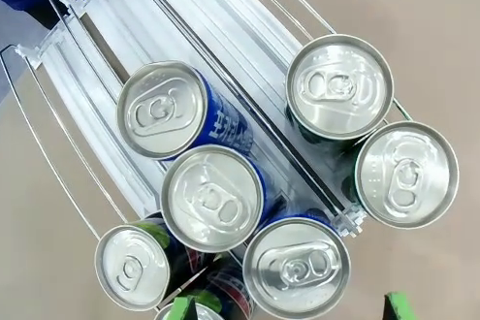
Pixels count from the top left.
how wide would u say the can at pixel <213, 199> is
(A) 101 millimeters
(B) 51 millimeters
(C) 13 millimeters
(D) 26 millimeters
-> (B)
